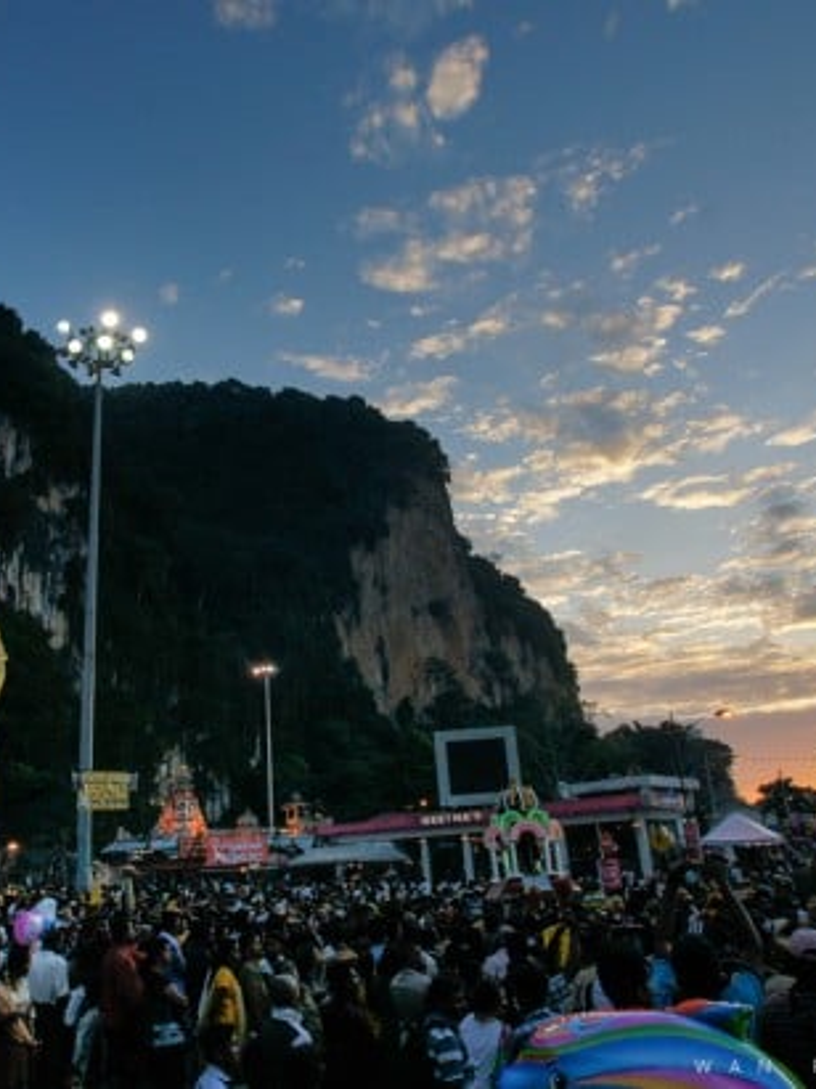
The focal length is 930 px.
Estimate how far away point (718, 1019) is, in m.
2.152
